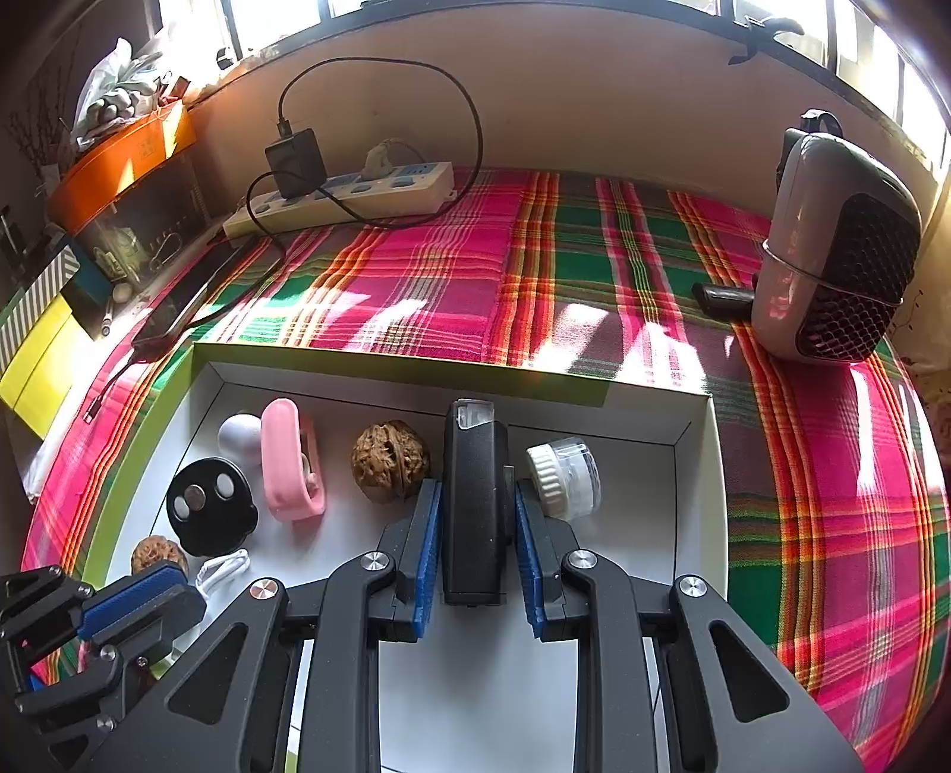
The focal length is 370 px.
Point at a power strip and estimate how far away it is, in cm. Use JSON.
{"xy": [351, 193], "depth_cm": 27.5}
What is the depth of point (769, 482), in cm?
11.9
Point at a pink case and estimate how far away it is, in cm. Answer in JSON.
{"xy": [289, 466], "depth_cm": 12.0}
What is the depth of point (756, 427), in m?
0.135
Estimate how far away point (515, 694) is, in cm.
8.9
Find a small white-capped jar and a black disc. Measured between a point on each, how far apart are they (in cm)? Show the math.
Small white-capped jar: at (563, 478), depth: about 10.5 cm
Black disc: at (208, 505), depth: about 11.5 cm
Gap in the image plane: about 13.4 cm
Depth gap = 11.5 - 10.5 = 1.0 cm
Distance = sqrt(gap in the image plane^2 + depth gap^2) = sqrt(13.4^2 + 1.0^2) = 13.4 cm
